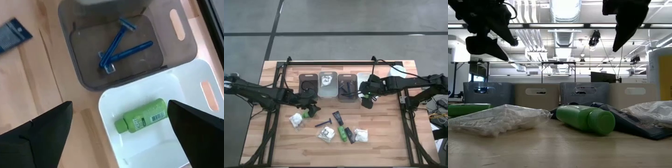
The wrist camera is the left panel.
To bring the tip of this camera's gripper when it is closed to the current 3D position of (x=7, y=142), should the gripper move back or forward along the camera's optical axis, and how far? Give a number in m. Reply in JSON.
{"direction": "back", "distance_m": 0.059}

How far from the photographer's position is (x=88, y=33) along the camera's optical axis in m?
0.290

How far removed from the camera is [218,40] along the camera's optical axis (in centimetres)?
34.5

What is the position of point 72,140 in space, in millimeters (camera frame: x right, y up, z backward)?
(-69, -98, -263)

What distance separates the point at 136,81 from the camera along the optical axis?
8.94 inches

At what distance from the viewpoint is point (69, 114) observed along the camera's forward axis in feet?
0.324

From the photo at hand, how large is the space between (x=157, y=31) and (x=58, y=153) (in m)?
0.304

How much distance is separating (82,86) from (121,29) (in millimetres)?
134

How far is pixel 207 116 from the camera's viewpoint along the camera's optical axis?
0.082m

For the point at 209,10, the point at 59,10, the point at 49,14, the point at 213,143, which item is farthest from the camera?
the point at 209,10

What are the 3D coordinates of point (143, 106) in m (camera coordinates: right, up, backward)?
(0.057, -0.040, -0.276)

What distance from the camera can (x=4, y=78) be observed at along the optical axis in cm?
25.0

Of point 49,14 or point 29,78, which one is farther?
point 49,14

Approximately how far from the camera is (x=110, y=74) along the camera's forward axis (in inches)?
11.36

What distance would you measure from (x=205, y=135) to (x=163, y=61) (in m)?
0.256

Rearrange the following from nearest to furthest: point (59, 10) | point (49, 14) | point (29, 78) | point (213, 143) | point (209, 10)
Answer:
point (213, 143) < point (59, 10) < point (29, 78) < point (49, 14) < point (209, 10)

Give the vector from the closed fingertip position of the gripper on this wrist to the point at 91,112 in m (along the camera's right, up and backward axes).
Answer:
(-0.046, -0.033, -0.167)

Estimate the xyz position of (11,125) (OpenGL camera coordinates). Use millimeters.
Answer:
(-165, -68, -244)

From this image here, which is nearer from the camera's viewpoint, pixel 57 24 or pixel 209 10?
pixel 57 24

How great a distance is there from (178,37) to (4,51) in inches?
11.74

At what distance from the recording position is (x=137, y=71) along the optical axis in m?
0.301

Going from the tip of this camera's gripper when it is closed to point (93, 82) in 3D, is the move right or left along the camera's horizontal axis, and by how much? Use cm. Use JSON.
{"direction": "left", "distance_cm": 4.3}

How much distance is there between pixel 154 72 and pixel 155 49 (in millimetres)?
49

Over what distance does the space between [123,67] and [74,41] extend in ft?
0.340

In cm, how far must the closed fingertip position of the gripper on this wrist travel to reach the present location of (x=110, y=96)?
17.3

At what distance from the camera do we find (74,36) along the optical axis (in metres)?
0.284

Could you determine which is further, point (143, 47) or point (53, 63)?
point (143, 47)
